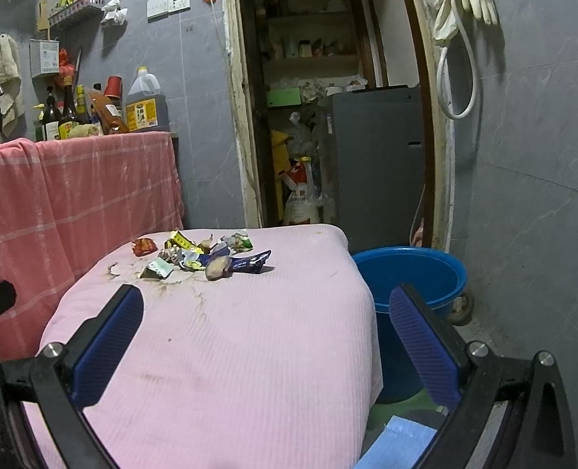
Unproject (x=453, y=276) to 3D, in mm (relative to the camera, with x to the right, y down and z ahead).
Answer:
(335, 92, 510)

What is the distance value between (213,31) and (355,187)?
2.988ft

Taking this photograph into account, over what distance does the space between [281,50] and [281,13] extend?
0.332 metres

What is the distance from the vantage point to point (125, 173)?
58.7cm

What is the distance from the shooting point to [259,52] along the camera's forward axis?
1.582 m

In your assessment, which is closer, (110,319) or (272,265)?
(110,319)

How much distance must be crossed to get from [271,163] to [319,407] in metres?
1.694

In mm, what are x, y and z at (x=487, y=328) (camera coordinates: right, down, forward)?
(727, 358, 824)

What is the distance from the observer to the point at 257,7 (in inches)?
68.91

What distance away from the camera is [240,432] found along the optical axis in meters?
0.177

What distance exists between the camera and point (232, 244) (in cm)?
48.7

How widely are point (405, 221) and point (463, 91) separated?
728mm

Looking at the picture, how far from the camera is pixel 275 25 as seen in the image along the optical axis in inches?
71.46

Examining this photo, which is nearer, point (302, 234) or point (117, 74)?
point (302, 234)

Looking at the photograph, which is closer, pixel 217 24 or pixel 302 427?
pixel 302 427

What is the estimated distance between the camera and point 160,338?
0.271 metres

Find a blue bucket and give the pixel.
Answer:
[415, 279]

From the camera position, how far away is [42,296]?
32.4cm
